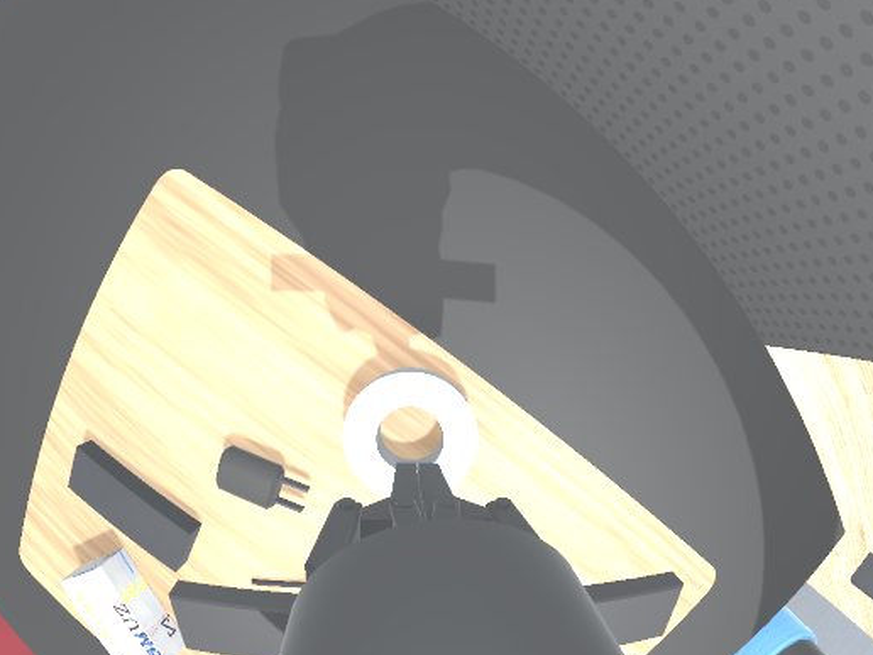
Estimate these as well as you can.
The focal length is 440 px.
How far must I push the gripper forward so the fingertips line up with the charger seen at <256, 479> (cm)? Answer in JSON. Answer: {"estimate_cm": 6.4}
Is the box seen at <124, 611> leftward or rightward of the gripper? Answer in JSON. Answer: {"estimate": "left"}
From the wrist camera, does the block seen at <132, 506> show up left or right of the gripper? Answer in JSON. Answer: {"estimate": "left"}
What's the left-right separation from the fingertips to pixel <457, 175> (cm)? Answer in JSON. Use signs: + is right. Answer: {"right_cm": 2.5}
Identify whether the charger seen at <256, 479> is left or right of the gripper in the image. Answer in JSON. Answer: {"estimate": "left"}
